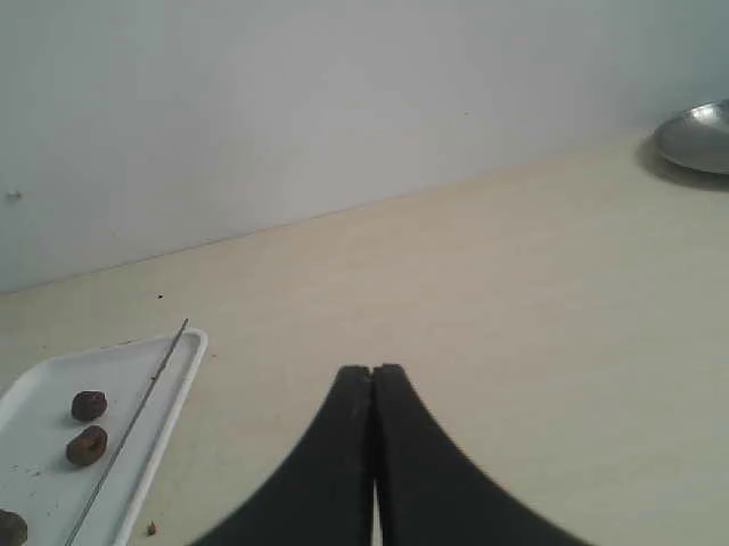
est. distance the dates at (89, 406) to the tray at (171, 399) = 6.3 cm
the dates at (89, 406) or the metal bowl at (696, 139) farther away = the metal bowl
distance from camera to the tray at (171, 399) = 45.0 cm
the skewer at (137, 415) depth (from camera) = 44.4 cm
